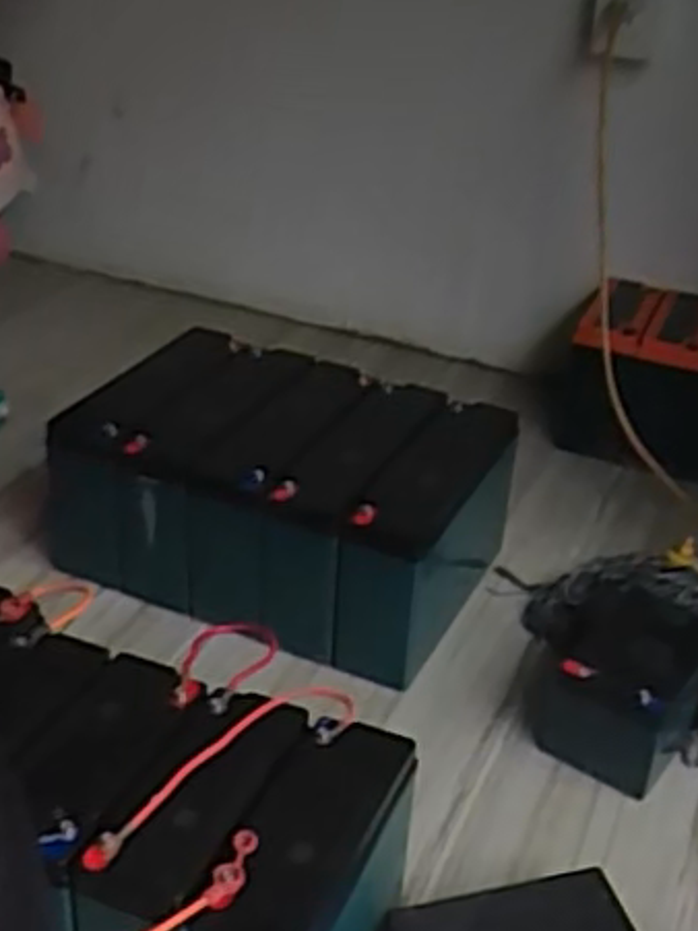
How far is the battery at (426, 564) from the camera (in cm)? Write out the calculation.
Opposite edges: (503, 409), (345, 673)
Physical size ≈ 30.3 cm
Size in pixels = √((503 − 345)² + (673 − 409)²) = 308 px
Focal length ≈ 1190 px
Distance = focal length × physical size / size in pixels = 1190 × 30.3 / 308 = 117.1 cm
